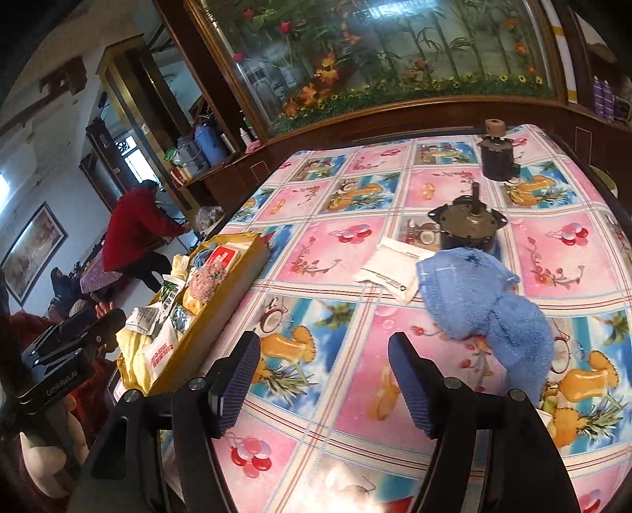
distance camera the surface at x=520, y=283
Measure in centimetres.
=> ~18.0 centimetres
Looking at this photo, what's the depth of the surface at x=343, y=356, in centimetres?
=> ~21.2 centimetres
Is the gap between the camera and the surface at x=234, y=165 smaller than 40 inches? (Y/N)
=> N
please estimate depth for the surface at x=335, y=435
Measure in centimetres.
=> ~16.2 centimetres
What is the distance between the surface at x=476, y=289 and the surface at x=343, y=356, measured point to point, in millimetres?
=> ~128 millimetres
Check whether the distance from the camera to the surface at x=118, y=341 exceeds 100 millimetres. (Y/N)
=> Y
